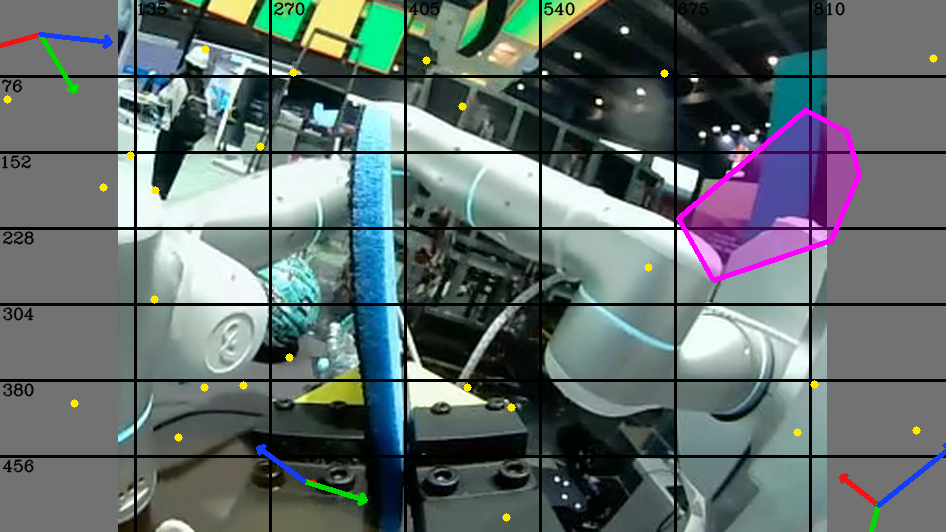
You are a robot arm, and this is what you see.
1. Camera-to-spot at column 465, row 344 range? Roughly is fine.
2.9 metres.
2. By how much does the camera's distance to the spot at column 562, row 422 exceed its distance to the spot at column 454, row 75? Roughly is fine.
0.5 metres.
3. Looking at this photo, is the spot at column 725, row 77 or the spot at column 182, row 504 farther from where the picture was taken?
The spot at column 725, row 77.
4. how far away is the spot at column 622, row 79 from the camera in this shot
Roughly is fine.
6.2 metres.
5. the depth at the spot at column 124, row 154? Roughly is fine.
3.5 metres.
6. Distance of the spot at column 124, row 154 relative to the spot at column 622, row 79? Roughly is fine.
8.0 metres.
